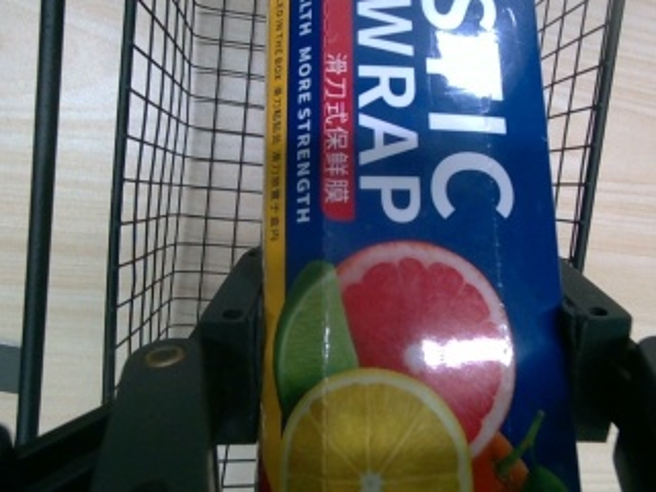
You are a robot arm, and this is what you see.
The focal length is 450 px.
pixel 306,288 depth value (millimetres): 75
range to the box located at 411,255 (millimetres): 75
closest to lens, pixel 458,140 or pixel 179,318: pixel 458,140
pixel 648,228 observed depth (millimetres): 233
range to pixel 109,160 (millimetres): 204
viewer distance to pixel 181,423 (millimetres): 57
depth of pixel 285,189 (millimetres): 79
